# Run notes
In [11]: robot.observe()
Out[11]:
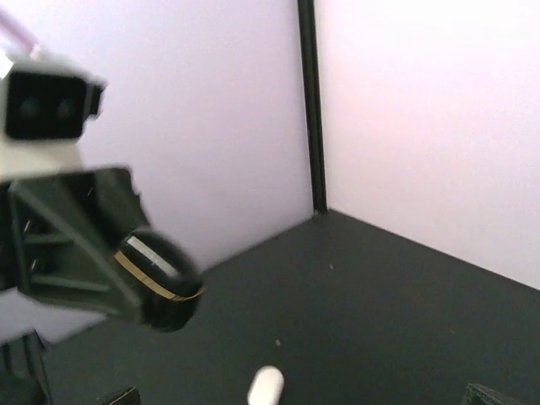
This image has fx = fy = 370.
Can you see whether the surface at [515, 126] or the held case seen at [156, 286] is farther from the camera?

The surface at [515, 126].

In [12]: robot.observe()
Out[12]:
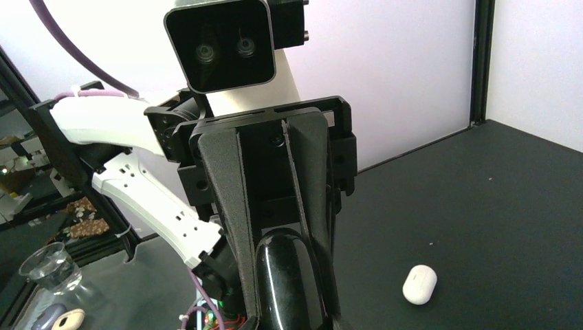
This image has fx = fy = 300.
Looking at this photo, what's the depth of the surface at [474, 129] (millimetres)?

803 millimetres.

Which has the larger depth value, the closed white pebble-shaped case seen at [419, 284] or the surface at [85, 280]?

The surface at [85, 280].

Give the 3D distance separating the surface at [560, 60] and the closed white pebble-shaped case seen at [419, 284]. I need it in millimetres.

571 millimetres.

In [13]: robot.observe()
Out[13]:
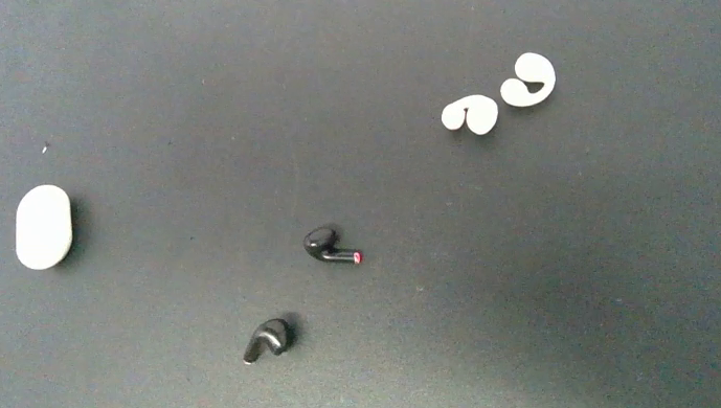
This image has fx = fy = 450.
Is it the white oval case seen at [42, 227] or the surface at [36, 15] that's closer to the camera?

The white oval case seen at [42, 227].

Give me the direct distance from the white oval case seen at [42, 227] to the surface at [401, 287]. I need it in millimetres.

273 millimetres.

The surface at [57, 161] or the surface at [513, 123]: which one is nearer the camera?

The surface at [513, 123].

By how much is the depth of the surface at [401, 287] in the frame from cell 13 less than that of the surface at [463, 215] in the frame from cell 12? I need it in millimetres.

341 millimetres.

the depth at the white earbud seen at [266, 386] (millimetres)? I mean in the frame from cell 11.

497 millimetres.

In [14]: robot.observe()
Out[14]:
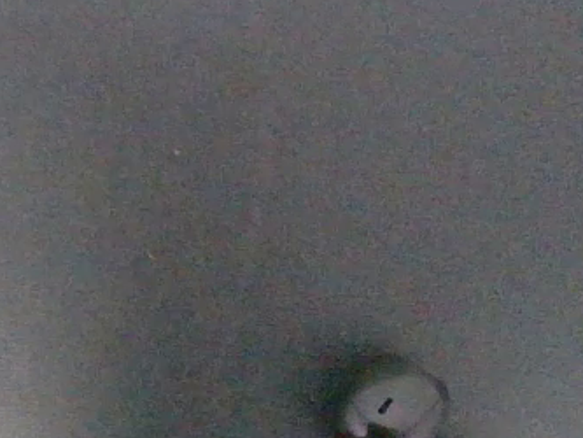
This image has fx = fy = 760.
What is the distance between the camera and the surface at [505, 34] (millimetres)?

129 millimetres.

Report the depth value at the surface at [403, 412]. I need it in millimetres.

115 millimetres.

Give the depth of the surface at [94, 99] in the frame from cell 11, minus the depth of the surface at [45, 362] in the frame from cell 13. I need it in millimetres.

-82 millimetres.

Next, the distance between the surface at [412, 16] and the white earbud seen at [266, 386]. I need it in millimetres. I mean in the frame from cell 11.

678 millimetres.

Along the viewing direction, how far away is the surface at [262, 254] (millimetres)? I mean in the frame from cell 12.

106 millimetres.

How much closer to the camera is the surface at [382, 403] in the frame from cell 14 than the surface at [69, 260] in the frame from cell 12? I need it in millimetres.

579 millimetres.

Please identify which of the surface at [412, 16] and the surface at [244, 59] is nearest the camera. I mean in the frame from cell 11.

The surface at [412, 16].

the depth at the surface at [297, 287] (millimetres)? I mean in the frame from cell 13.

248 millimetres.

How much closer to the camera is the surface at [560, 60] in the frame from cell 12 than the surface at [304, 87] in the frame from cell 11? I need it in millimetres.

311 millimetres.

